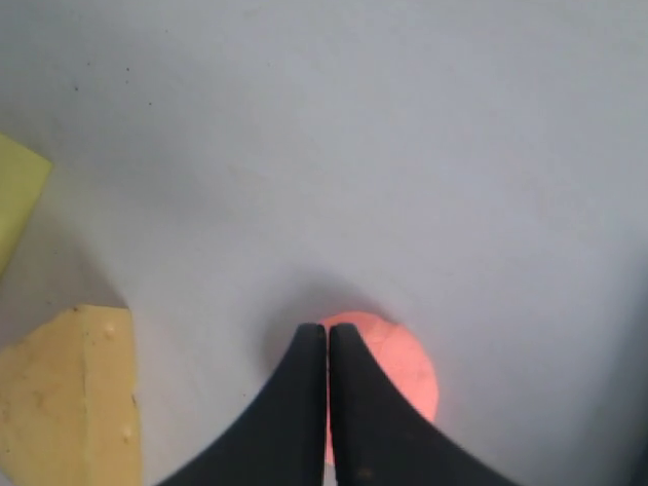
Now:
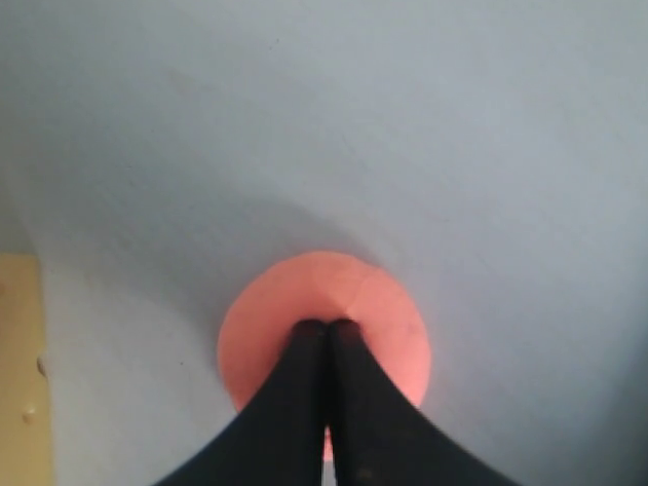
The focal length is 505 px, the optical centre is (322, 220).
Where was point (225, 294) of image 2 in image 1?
[276, 339]
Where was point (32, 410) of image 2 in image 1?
[129, 433]
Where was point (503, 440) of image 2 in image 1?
[494, 451]
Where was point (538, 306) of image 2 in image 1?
[515, 344]
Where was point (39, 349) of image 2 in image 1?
[134, 385]
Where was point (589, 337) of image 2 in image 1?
[556, 367]
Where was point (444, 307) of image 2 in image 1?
[443, 346]
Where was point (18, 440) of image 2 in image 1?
[118, 456]
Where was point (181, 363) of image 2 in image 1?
[242, 393]
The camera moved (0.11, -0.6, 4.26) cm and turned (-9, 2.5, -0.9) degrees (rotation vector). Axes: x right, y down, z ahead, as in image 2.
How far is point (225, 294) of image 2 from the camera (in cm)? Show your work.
Same point in image 1: (276, 339)
Lens distortion: small
Corrected for the turn = (276, 339) rotated by (9, -2.5, 0.9) degrees = (254, 257)
Disparity in y = 257 - 294 = -37 px
Pixels from centre = 257 - 220 = 37 px
Depth = (focal length * move down - pixels from centre * move ahead) / disparity = (505 * (-0.6) - 37 * 4.26) / (-37) = (-303 - 157.62) / (-37) = -460.62 / (-37) = 12.4 cm
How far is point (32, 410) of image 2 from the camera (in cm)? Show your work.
Same point in image 1: (129, 433)
Lens distortion: small
Corrected for the turn = (129, 433) rotated by (9, -2.5, 0.9) degrees = (111, 344)
Disparity in x = 111 - 32 = 79 px
Pixels from centre = 111 - 322 = -211 px
Depth = (focal length * move right - pixels from centre * move ahead) / disparity = (505 * 0.11 - (-211) * 4.26) / 79 = (55.55 - (-898.86)) / 79 = 954.41 / 79 = 12.1 cm
